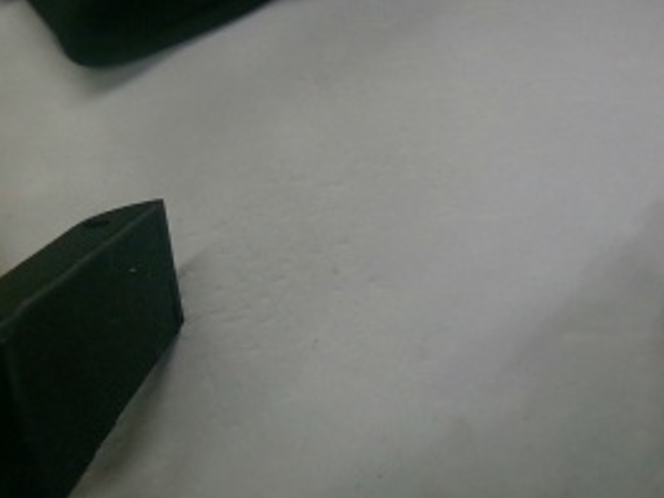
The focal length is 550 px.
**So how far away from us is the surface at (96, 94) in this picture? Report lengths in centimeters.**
12.1 cm

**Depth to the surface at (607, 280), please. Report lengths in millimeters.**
95 mm

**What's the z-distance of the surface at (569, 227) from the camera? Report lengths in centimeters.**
10.0 cm

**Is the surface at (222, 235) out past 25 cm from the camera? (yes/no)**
no

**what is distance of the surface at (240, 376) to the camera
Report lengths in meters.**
0.095 m

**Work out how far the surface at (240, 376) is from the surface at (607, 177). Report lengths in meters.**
0.079 m

